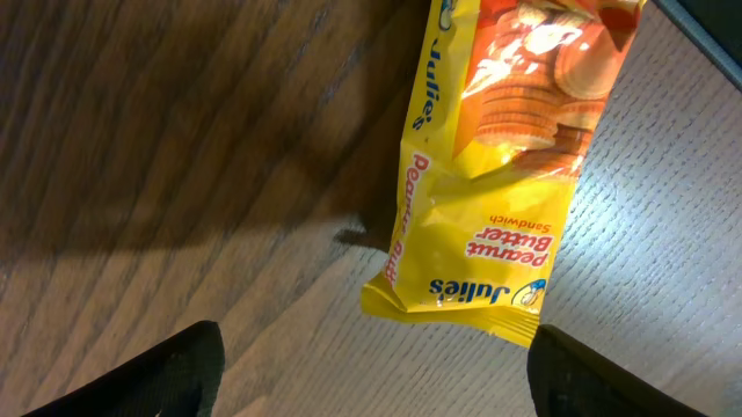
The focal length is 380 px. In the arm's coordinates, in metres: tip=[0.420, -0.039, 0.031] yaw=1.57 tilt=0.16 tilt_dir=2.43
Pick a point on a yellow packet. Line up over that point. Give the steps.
Yellow packet: pixel (522, 61)
Spot straight below the gripper: (364, 301)
Gap right in the image ~ 0.035 m
Gap up in the image ~ 0.067 m
Image right, in the arm's axes = (cos(yaw), sin(yaw)) = (cos(1.57), sin(1.57)) = (0.001, 1.000)
Image up, in the arm's axes = (-sin(yaw), cos(yaw)) = (-1.000, 0.001)
Move = gap right * image right + gap up * image up = 0.035 * (0.001, 1.000) + 0.067 * (-1.000, 0.001) = (-0.067, 0.035) m
Target = tip + move = (0.420, -0.039) + (-0.067, 0.035) = (0.353, -0.004) m
Distance to move = sqrt((-0.067)**2 + 0.035**2) = 0.076 m
Lined up to begin with (within 0.02 m)? 0.076 >= 0.02, so no
